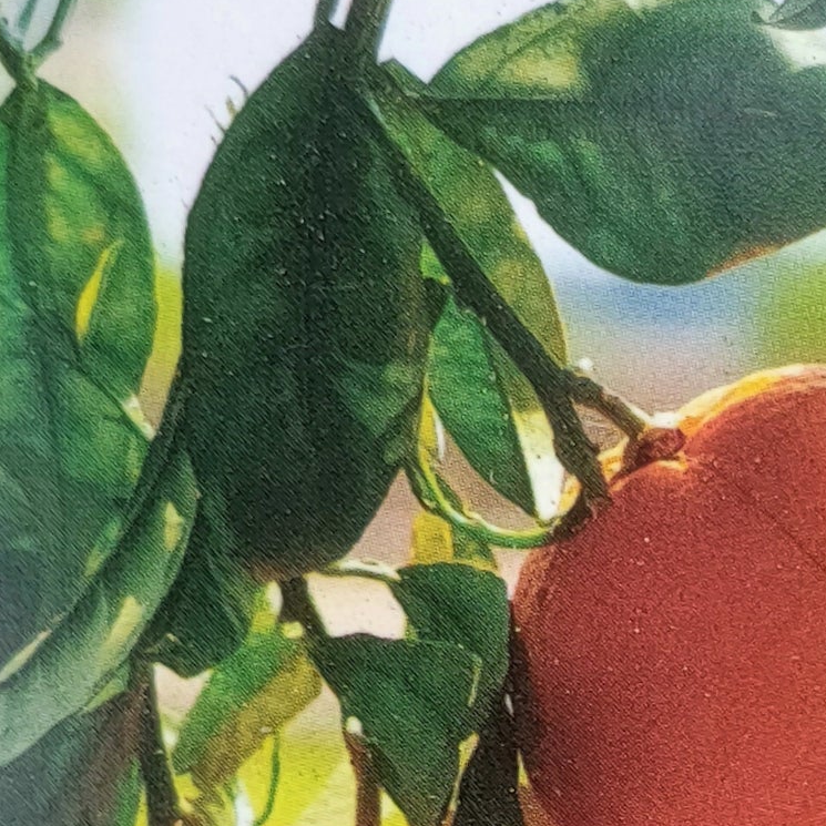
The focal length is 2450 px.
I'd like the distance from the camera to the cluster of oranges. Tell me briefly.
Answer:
That's 29.1 cm.
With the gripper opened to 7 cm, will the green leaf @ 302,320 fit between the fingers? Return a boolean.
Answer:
true
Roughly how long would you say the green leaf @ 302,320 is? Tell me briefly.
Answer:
Probably 6.9 cm.
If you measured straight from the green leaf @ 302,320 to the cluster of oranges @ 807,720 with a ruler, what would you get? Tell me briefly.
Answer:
Estimated: 8.1 cm.
